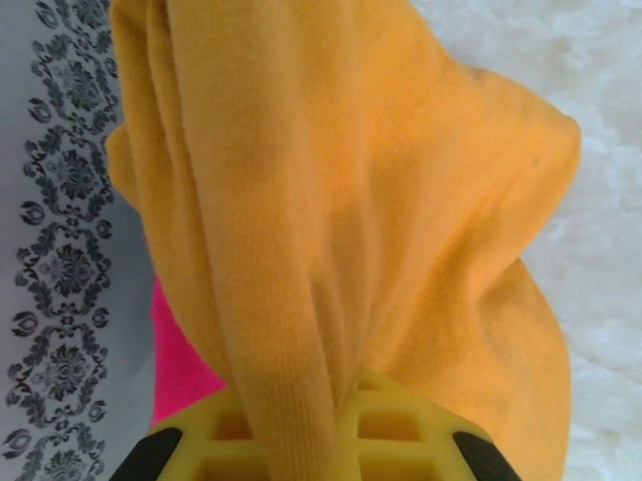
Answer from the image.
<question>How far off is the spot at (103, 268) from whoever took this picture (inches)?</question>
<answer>10.4 in</answer>
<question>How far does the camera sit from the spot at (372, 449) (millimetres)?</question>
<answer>59 mm</answer>
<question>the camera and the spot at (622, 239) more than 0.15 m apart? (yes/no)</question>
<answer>yes</answer>
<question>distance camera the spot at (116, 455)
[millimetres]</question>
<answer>263 mm</answer>
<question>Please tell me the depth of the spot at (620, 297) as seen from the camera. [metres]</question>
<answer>0.237 m</answer>
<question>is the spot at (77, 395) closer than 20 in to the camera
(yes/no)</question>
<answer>yes</answer>
